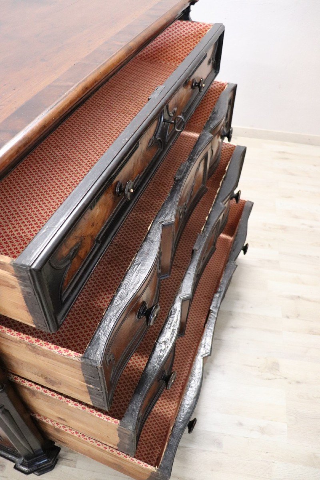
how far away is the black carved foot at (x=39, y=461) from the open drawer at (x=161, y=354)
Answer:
0.66 m
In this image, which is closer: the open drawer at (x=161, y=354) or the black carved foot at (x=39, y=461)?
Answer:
the open drawer
